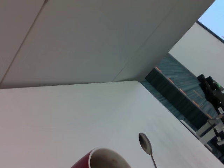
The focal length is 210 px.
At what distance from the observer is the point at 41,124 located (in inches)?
15.33

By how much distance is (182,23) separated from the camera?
2.491 feet

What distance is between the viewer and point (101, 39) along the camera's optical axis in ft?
1.640

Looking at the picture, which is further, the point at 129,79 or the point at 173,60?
the point at 173,60

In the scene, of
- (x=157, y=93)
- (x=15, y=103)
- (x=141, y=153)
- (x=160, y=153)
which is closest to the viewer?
(x=15, y=103)

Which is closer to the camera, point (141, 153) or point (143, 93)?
point (141, 153)

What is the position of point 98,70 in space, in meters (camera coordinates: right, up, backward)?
(-0.031, 0.042, -0.609)

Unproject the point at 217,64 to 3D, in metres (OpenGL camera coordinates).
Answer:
(1.687, 0.313, -3.371)

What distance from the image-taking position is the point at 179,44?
12.016ft

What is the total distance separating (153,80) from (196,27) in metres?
1.266

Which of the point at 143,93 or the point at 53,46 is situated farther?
the point at 143,93

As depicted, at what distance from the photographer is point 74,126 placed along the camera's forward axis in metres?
0.437

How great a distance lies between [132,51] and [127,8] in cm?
20.5

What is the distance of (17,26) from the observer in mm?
325

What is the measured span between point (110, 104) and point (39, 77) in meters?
0.224

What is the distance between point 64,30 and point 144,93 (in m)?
0.526

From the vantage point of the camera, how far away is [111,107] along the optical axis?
1.957 feet

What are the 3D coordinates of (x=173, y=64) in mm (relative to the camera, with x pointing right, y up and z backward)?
(1110, 357, -3750)

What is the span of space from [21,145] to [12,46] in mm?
158

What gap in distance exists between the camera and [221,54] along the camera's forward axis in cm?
332.5

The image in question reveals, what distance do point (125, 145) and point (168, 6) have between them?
38.8 centimetres

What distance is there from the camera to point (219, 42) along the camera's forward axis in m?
3.323

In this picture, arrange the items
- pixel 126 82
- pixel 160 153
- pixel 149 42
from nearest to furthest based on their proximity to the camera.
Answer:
1. pixel 160 153
2. pixel 149 42
3. pixel 126 82
